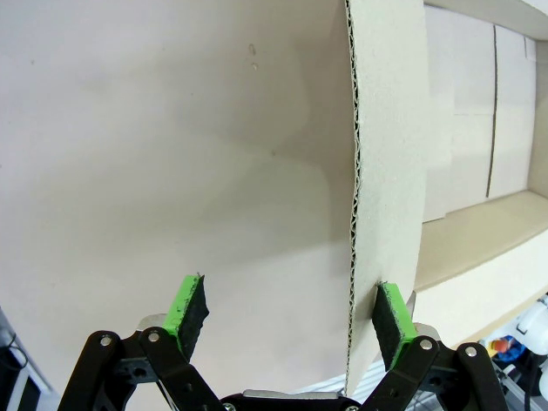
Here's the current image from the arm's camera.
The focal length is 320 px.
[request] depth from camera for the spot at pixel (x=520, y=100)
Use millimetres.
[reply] 333mm
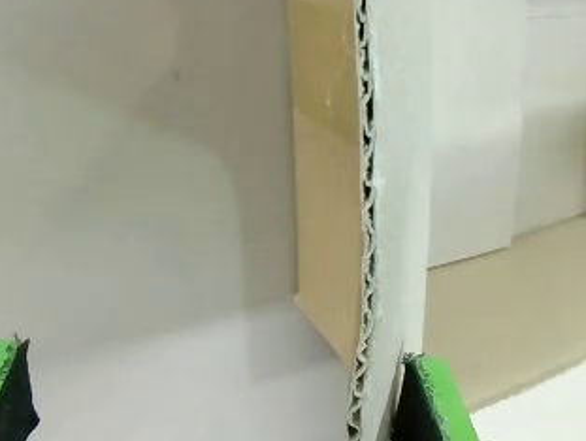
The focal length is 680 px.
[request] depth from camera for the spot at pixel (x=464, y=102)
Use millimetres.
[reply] 326mm
